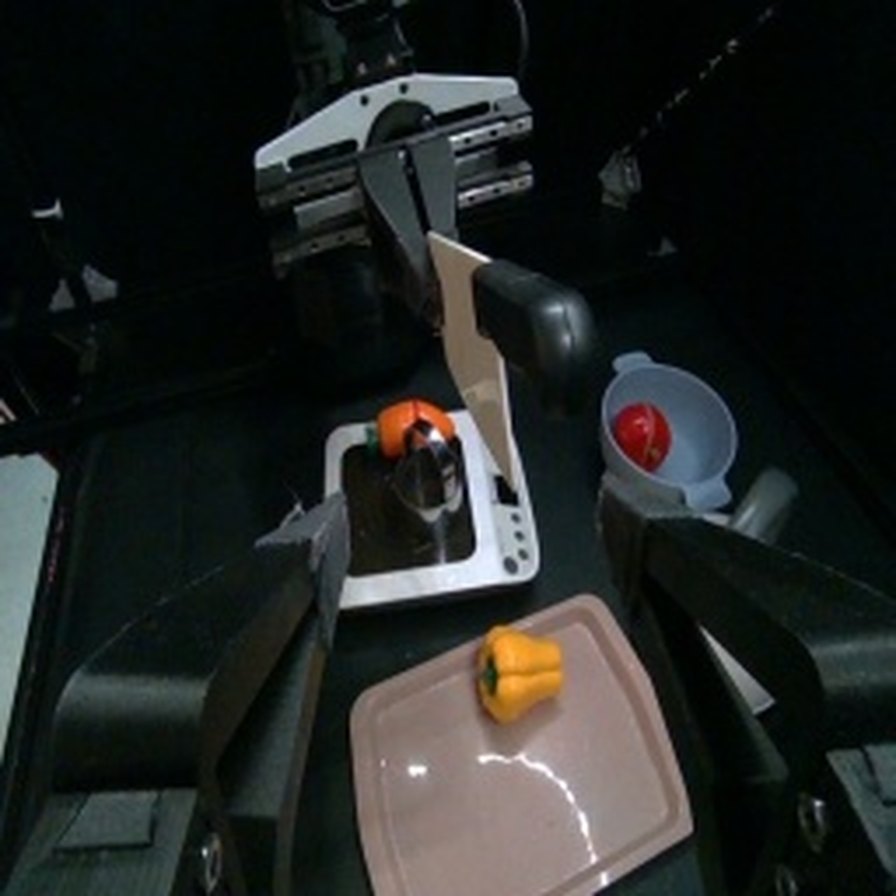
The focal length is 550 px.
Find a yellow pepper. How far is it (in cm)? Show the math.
Position in the image: (519, 666)
Edges: (477, 675), (561, 675)
Size in pixels = 561 - 477 = 84 px
Real size ≈ 6.2 cm
Distance = focal length * real size / size in pixels = 550 * 6.2 / 84 = 40.6 cm
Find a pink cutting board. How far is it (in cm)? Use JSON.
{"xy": [456, 789], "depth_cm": 38.3}
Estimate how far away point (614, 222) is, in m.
0.779
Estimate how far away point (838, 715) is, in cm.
7.0
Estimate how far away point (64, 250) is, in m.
0.654
